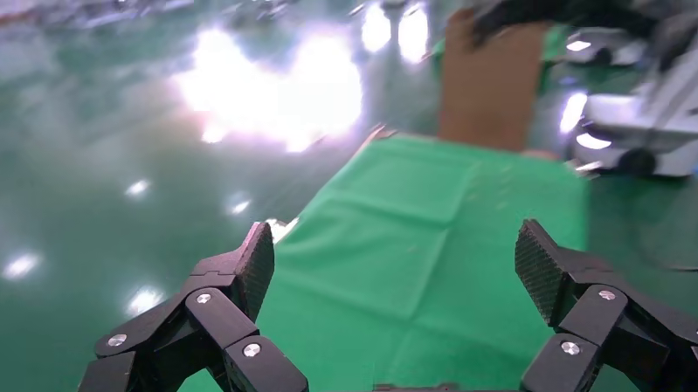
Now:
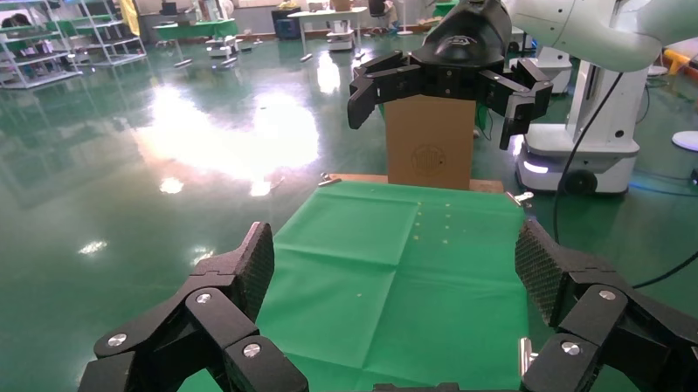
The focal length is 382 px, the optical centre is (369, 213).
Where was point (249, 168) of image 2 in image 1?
[294, 119]
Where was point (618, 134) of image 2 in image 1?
[694, 111]
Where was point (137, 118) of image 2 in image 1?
[186, 63]
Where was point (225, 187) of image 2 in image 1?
[268, 138]
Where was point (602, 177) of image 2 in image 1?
[665, 158]
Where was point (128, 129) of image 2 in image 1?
[177, 74]
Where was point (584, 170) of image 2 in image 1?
[647, 149]
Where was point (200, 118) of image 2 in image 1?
[246, 67]
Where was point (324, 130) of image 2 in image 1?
[369, 87]
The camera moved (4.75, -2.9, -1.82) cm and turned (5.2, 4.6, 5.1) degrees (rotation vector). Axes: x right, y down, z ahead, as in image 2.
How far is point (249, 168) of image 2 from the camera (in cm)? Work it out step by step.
Match in image 1: (294, 119)
Lens distortion: small
Corrected for the turn = (294, 119) rotated by (-5.2, -4.6, -5.1) degrees = (257, 162)
Parallax in x = 257 − 249 = 8 px, too small to triangulate
Depth ≈ 267.5 cm
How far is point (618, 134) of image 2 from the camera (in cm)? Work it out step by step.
Match in image 1: (694, 111)
Lens distortion: small
Corrected for the turn = (694, 111) rotated by (-5.2, -4.6, -5.1) degrees = (630, 128)
Parallax in x = 630 − 618 = 12 px
Pixels from centre = 630 − 369 = 261 px
Depth = (focal length × move right − pixels from centre × move ahead) ÷ parallax = (382 × 4.75 − 261 × (-1.82)) ÷ 12 = (1814.5 − (-475.02)) ÷ 12 = 2289.52 ÷ 12 = 190.8 cm
